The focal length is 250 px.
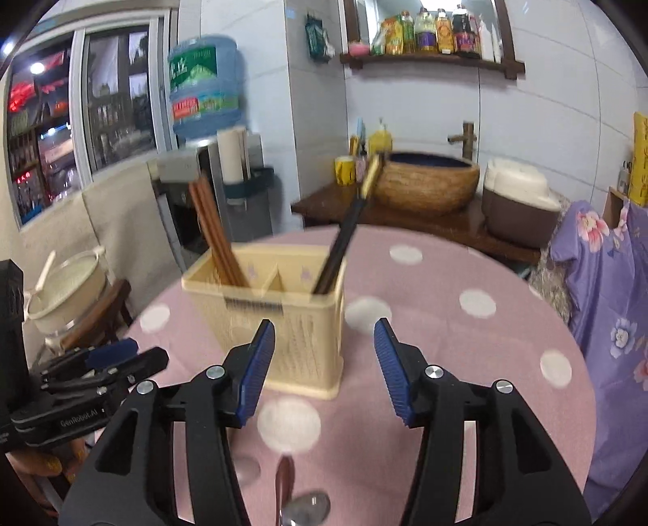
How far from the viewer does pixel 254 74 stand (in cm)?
68.3

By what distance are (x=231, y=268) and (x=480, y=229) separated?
2.057 feet

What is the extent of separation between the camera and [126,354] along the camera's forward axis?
162mm

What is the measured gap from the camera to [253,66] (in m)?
0.664

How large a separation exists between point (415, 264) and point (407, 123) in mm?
732

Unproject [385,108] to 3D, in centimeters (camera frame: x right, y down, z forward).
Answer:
(25.7, -65.1, 89.6)

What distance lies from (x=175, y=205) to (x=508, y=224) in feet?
3.620

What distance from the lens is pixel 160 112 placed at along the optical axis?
72.6 cm

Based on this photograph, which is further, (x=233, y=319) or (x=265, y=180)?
(x=265, y=180)

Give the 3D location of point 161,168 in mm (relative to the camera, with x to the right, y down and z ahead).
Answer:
(-615, -352, 743)

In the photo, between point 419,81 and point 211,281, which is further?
point 419,81

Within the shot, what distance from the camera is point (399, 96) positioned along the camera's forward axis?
83.8 cm

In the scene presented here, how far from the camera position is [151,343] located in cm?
32.3

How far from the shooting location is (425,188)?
1.985ft

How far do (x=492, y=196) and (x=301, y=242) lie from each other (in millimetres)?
481

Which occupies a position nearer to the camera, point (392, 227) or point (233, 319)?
point (233, 319)

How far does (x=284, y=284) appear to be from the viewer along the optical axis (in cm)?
25.4
